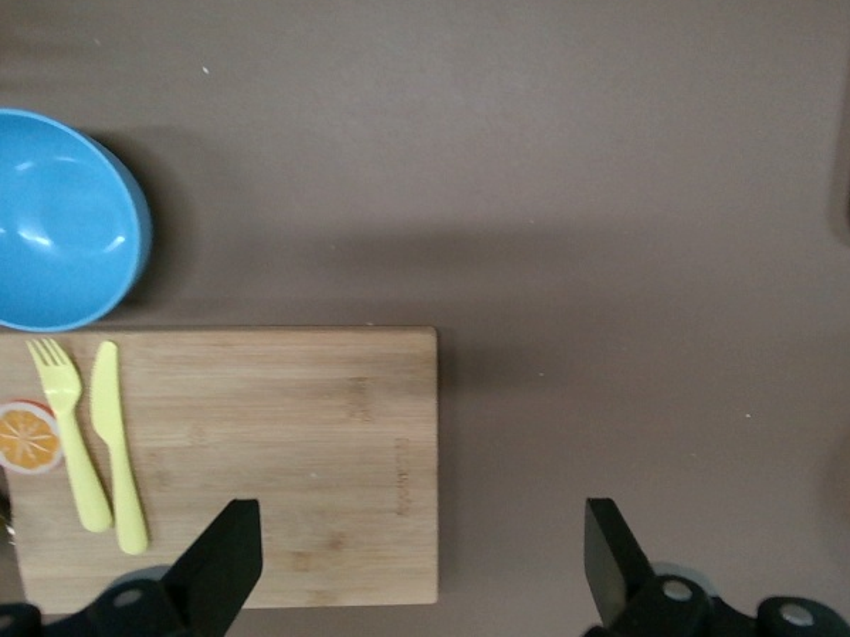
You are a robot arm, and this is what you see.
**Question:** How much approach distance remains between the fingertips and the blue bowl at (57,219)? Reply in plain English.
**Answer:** Depth-wise, along the approach, the blue bowl lies in front of the fingers by 21.0 cm.

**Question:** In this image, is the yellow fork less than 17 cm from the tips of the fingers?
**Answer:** nope

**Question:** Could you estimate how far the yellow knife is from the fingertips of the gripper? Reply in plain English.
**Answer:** The distance separating the yellow knife from the fingertips is 34.5 cm.

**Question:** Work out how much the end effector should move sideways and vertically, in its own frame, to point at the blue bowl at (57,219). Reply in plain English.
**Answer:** To center the blue bowl at (57,219) on the tool axis, the gripper moves 25.9 cm to the left and 10.0 cm up.

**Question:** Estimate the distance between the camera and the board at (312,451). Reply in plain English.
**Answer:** The z-distance from the camera to the board is 41.8 cm.

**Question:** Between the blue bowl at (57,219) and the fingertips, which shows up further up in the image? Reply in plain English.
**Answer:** In the image, the blue bowl at (57,219) appears further up.

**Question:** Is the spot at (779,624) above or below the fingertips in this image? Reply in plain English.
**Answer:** In the image, the spot at (779,624) is below the fingertips.

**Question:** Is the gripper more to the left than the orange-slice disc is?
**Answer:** nope

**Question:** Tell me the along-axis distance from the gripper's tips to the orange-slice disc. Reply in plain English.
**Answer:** Depth-wise, along the approach, the orange-slice disc lies in front of the fingers by 23.0 cm.

